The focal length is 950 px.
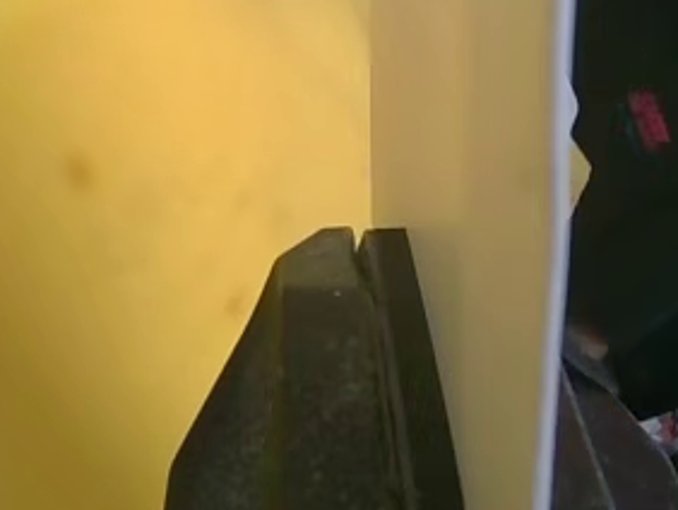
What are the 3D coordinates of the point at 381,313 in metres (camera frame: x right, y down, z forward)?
(0.003, 0.004, 0.071)

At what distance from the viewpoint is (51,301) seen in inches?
5.64

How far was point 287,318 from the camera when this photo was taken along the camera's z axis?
0.071 meters

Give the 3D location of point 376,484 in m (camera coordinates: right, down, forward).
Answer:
(0.002, 0.014, 0.061)

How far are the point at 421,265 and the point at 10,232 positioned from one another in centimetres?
8.8

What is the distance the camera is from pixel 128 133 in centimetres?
17.6

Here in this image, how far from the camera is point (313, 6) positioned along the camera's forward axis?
0.282 m

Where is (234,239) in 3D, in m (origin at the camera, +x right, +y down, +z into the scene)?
(-0.022, -0.003, 0.196)

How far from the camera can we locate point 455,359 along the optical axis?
0.063m

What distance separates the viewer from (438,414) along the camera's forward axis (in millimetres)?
64

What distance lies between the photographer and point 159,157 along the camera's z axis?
18.3cm

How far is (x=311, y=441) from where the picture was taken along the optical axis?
2.47 inches

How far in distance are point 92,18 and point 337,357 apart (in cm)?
13.1

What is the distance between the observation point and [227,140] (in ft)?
0.683

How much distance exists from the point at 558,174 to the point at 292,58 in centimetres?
20.8
